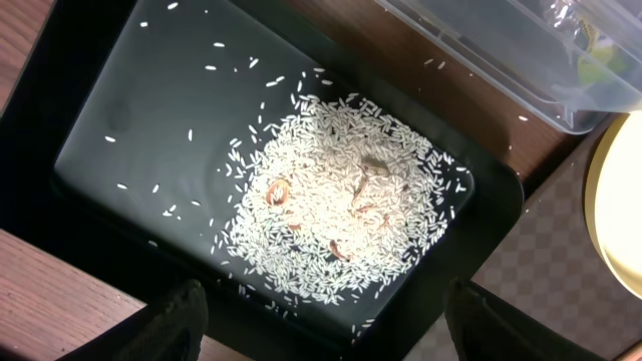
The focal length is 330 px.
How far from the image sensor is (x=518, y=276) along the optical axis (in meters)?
0.243

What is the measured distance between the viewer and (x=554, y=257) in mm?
241

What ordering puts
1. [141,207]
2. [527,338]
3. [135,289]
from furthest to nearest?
[141,207] > [135,289] > [527,338]

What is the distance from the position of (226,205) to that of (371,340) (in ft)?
0.486

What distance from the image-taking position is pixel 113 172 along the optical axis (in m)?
0.214

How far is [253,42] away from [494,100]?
161 mm

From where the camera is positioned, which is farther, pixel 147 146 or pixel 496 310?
pixel 147 146

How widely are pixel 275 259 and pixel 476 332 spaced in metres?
0.170

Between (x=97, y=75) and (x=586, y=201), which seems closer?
(x=97, y=75)

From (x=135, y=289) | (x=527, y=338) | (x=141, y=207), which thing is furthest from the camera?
(x=141, y=207)

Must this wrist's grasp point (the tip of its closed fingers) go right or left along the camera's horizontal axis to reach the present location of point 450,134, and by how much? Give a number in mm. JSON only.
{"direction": "right", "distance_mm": 77}

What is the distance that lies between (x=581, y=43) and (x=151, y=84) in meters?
0.249

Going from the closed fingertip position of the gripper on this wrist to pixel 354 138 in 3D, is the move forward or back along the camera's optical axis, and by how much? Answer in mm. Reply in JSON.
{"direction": "forward", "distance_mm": 118}

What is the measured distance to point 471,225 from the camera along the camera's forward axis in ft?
0.732

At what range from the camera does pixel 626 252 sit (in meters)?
0.242

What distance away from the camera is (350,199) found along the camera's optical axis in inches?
8.68

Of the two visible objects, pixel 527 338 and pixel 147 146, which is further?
pixel 147 146

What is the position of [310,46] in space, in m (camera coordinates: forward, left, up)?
(0.192, 0.008, 0.079)

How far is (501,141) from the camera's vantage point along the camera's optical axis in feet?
0.730

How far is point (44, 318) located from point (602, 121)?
1.389 feet

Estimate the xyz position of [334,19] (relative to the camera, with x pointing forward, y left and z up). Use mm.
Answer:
(201, -7, 100)

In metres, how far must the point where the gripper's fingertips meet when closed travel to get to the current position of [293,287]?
0.150

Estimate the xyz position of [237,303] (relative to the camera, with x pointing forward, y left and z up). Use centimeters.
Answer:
(23.5, 6.2, -8.8)

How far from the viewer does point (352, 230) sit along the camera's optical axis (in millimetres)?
226

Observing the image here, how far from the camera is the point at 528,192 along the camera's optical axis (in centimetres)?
23.0

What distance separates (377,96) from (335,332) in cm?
17.6

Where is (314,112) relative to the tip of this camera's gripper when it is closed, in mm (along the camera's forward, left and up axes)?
(115, 5, 78)
